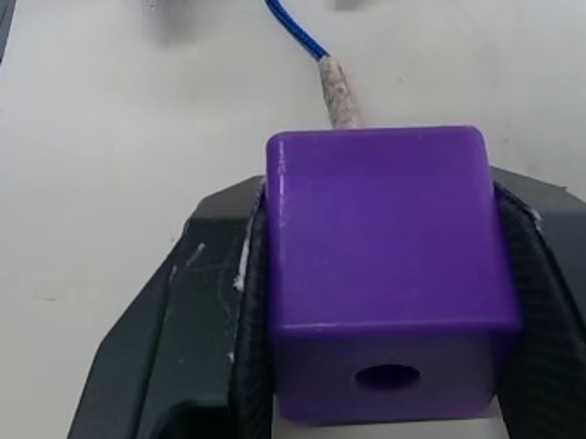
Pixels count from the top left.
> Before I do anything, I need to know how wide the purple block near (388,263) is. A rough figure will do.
It's about 3 centimeters across.
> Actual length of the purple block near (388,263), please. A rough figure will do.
It's 4 centimeters long.
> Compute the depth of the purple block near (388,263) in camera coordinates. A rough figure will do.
About 8 centimeters from the camera.
